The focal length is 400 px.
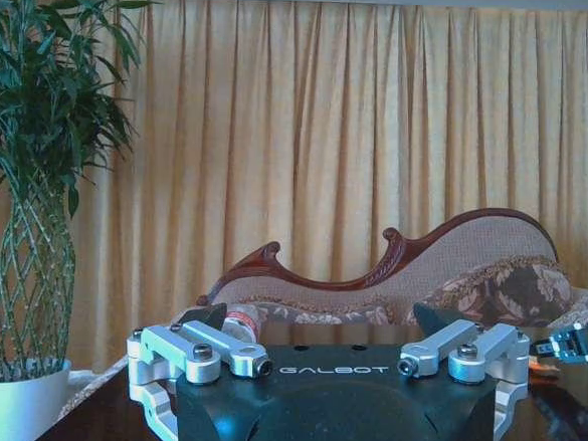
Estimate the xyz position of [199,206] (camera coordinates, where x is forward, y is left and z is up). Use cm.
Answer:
(239.0, 56.6, 8.5)

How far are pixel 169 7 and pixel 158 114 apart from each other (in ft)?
2.154

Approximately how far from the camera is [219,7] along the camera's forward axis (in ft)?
7.886

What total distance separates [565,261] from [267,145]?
6.541ft

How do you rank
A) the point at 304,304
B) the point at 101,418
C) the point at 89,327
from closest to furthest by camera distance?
the point at 101,418 → the point at 304,304 → the point at 89,327

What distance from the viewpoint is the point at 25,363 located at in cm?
170.5

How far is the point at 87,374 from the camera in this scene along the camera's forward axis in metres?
2.325

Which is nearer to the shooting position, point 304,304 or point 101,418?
point 101,418

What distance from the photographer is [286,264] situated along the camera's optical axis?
233.8 centimetres

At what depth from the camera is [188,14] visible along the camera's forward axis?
2399mm

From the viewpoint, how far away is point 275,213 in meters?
2.381

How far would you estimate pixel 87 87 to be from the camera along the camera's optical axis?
1.748 meters

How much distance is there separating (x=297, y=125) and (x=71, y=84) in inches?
48.58

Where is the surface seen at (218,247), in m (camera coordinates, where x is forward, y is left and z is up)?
(2.390, 0.451, -0.163)

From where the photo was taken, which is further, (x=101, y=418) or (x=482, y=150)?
(x=482, y=150)

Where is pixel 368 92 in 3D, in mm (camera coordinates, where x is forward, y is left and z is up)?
(2396, -453, 777)

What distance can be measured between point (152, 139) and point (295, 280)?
126.8 centimetres

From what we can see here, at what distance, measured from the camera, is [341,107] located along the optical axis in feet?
7.847

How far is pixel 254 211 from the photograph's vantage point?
2403 millimetres

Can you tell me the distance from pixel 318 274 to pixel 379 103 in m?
1.103

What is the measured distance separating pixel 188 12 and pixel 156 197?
3.743 feet

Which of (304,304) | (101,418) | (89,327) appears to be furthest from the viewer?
(89,327)
